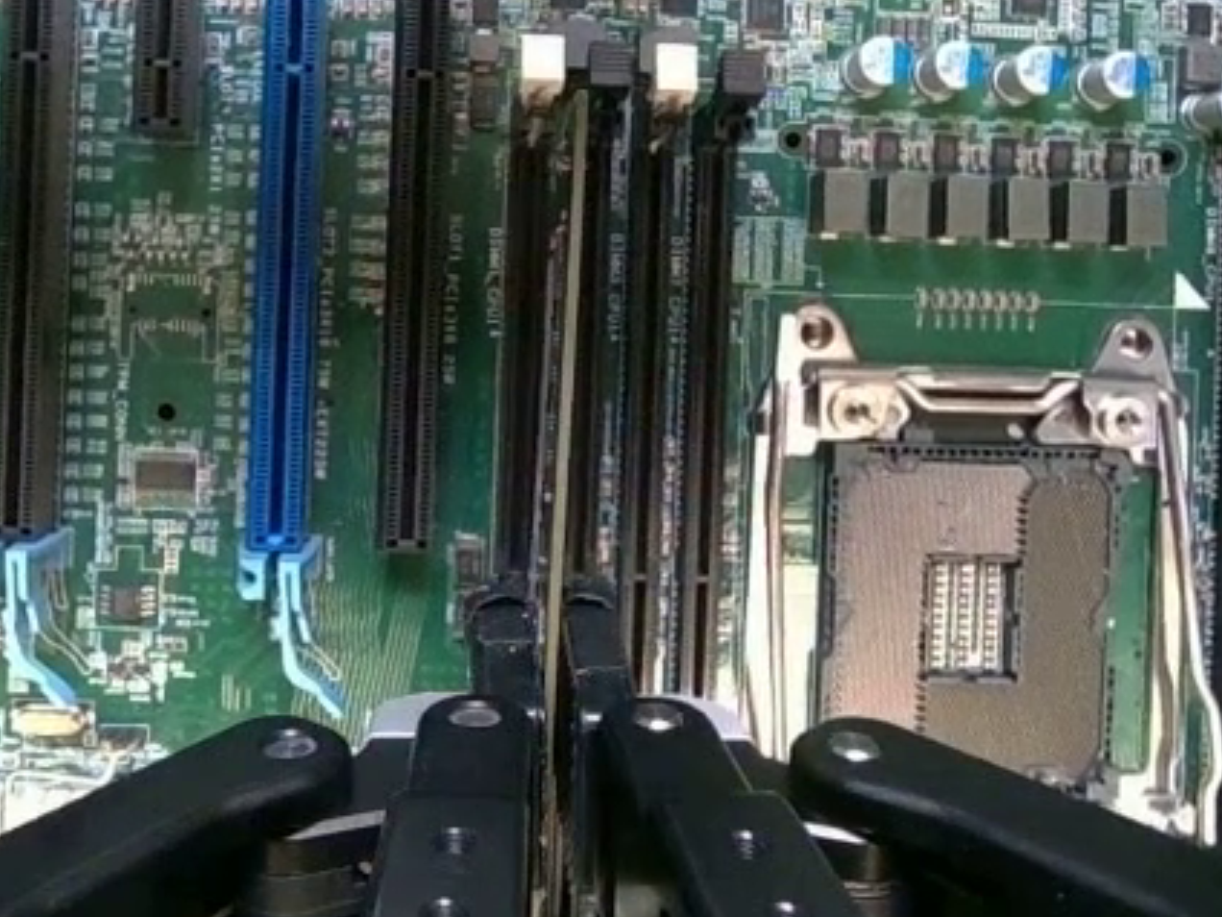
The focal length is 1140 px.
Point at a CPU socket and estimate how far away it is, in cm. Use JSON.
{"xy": [972, 586], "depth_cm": 19.0}
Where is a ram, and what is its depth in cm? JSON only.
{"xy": [560, 382], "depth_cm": 18.4}
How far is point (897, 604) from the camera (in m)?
0.189
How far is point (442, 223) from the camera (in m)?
0.183
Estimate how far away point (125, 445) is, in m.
0.186
